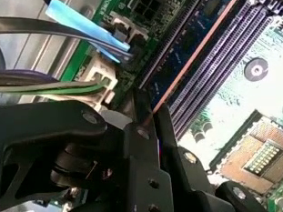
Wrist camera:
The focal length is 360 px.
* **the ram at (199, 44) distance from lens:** 13.8 cm.
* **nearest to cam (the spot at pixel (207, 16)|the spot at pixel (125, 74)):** The spot at pixel (207, 16).
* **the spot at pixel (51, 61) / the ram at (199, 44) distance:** 7.7 cm.
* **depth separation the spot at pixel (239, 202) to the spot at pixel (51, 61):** 6.6 cm.
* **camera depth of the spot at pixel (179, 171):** 11.6 cm.
